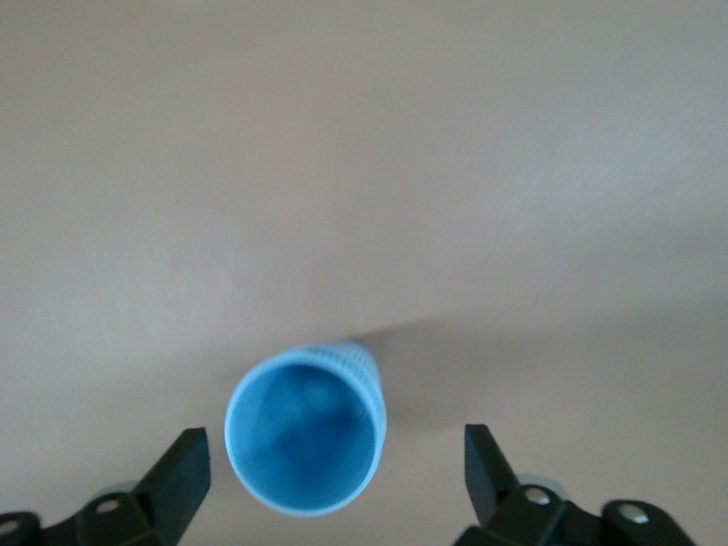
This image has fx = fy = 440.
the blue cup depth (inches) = 12.6
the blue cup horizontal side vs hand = left
